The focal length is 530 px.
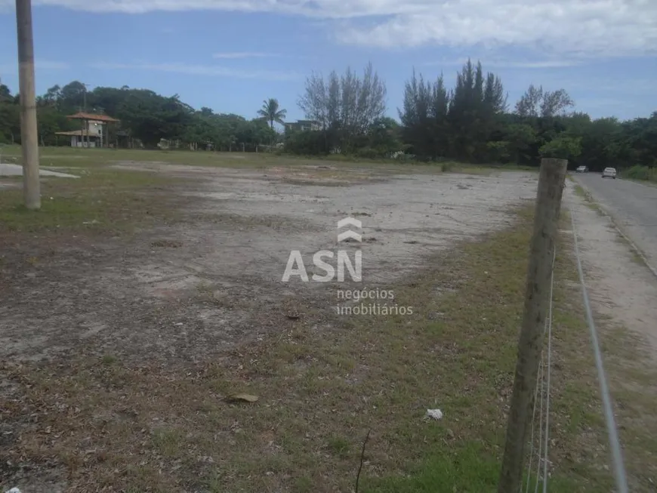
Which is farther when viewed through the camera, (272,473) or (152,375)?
(152,375)

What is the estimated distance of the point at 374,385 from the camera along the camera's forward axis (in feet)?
11.7

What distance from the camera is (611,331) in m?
4.99

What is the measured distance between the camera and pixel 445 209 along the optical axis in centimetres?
1498

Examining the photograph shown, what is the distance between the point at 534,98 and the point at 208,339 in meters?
83.1

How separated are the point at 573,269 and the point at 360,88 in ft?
193

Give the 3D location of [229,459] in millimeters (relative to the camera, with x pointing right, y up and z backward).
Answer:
(-497, -1066, -2658)

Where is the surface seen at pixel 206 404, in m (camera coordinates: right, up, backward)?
(-0.73, -0.95, -3.19)

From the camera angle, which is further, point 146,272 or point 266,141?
point 266,141

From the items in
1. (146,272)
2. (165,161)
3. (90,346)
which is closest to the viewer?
(90,346)

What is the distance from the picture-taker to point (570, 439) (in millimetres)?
3021

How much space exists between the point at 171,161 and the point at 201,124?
3406cm

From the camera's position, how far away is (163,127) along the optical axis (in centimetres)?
6278

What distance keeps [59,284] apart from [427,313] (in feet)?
12.5

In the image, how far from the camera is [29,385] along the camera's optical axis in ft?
10.8

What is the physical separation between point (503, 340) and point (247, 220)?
729 cm

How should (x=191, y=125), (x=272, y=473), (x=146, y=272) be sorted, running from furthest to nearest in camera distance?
(x=191, y=125) → (x=146, y=272) → (x=272, y=473)

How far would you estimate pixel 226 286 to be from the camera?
19.0 feet

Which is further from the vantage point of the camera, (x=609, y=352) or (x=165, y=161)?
(x=165, y=161)

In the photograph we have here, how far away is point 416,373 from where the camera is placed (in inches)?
149

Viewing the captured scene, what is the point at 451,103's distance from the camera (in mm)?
62188

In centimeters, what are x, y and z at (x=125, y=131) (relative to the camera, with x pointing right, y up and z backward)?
(-2509, 1420, -6569)

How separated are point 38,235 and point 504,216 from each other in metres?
10.9
